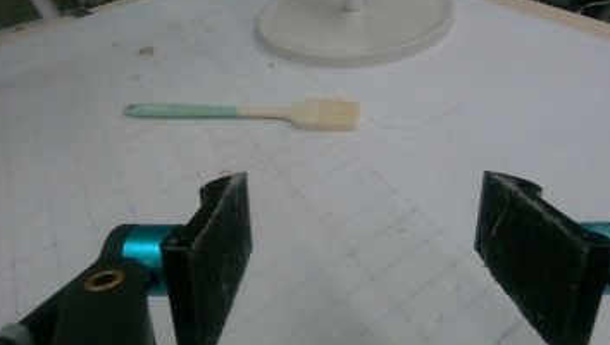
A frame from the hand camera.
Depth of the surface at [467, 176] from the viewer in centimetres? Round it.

The depth is 23 cm.

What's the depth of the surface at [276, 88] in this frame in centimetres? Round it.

The depth is 33 cm.

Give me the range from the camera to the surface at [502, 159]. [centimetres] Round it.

Around 23 cm.

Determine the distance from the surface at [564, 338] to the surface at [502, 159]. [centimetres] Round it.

Estimated: 19 cm.

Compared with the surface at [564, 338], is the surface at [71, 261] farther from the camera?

yes

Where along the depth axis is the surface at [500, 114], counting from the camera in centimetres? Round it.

Roughly 27 cm.

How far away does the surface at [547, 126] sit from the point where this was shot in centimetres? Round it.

It's roughly 25 cm from the lens.

